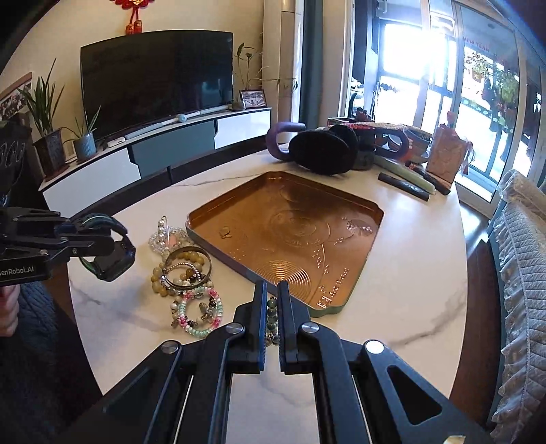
Q1. At which pixel can you see the white marble desk, and how far away, in cm? Write 'skip' for anything that's not in the picture.
A1. (403, 260), 26.9 centimetres

